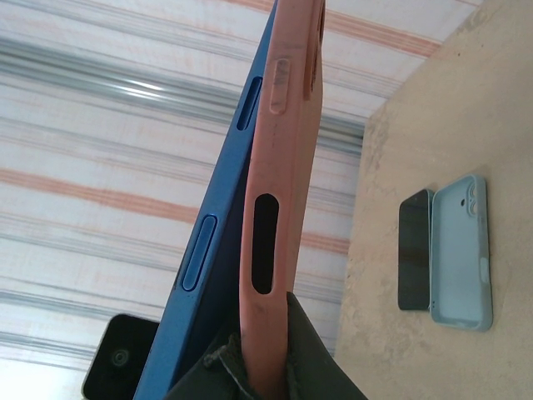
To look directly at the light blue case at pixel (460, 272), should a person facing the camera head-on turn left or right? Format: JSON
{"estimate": "left"}
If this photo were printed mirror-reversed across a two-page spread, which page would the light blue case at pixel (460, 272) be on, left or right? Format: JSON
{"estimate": "left"}
